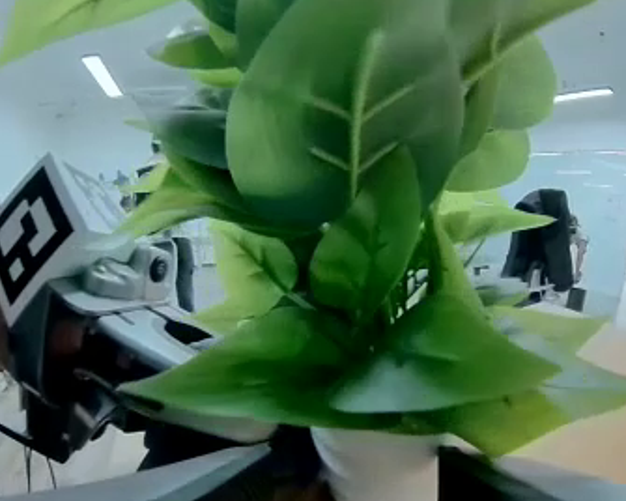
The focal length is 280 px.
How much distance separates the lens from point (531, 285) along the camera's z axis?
1.498 meters

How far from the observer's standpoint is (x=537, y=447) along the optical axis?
0.166 metres

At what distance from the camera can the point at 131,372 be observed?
133mm

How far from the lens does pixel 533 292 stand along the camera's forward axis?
1511 millimetres

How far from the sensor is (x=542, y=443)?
168mm

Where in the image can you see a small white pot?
[382, 477]

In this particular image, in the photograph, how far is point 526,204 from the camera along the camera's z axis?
54.38 inches
